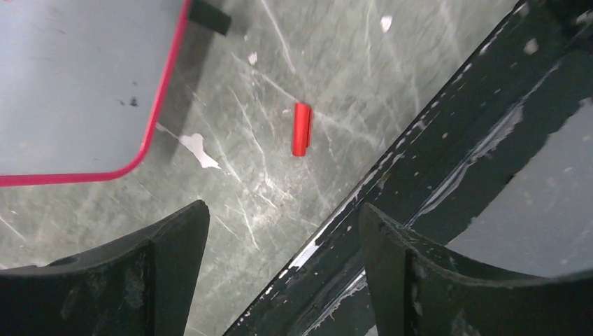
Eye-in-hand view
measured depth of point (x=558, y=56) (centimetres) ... 25.4
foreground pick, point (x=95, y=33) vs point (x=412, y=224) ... point (x=95, y=33)
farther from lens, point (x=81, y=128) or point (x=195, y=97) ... point (x=195, y=97)
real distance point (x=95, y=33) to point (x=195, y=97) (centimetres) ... 8.4
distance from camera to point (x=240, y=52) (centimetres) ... 22.4
